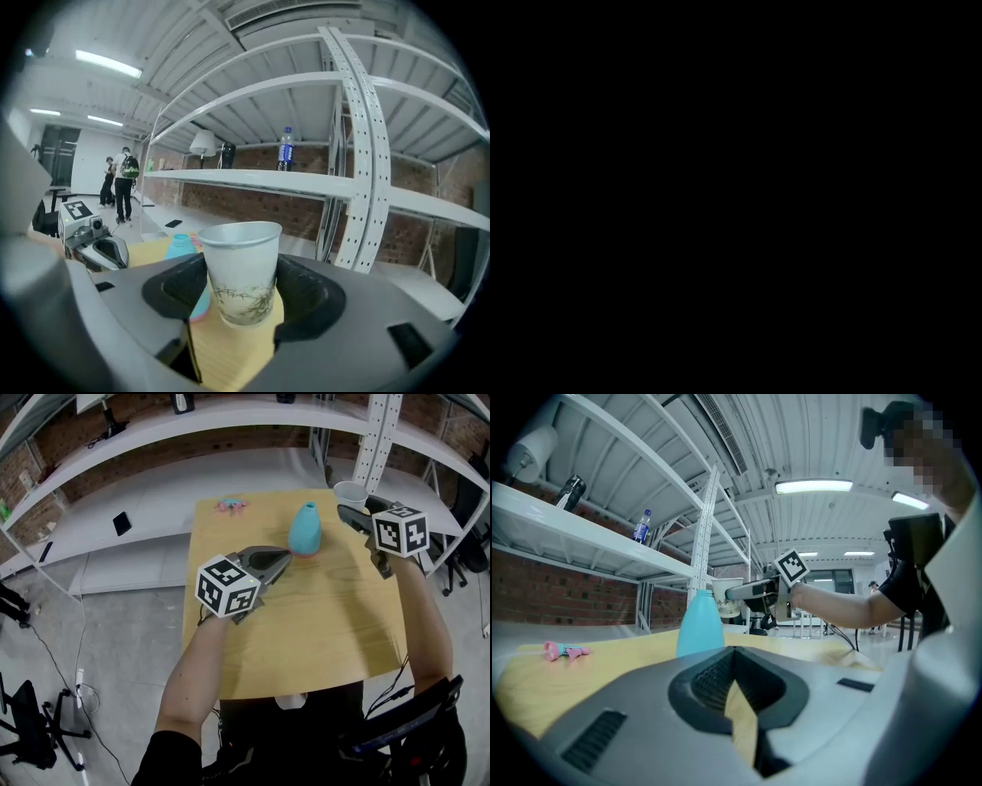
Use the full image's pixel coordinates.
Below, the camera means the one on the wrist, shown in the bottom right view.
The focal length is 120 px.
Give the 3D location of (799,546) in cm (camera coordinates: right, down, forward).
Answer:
(188.2, -132.4, 315.6)

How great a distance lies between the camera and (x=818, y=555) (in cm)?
403.7

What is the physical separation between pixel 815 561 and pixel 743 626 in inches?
196.41

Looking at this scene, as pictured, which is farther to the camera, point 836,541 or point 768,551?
point 768,551

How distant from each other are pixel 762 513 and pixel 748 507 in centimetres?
38.9

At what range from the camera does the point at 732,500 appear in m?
1.642

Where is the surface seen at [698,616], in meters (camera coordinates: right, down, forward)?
(-0.054, 0.038, 0.161)

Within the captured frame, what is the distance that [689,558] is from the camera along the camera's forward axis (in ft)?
4.333

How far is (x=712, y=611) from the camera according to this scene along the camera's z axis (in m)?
0.174

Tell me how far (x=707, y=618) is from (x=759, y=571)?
5.306 m

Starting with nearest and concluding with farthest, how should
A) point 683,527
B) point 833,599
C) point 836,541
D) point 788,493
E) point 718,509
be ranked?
1. point 833,599
2. point 683,527
3. point 718,509
4. point 788,493
5. point 836,541

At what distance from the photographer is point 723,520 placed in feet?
4.098

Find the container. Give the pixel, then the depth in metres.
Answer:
(700,624), 0.157 metres

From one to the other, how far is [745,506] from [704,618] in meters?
2.645

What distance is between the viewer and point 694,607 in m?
0.167

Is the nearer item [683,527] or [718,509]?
[683,527]

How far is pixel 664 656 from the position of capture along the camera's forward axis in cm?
20.5

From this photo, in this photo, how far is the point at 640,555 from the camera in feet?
0.962
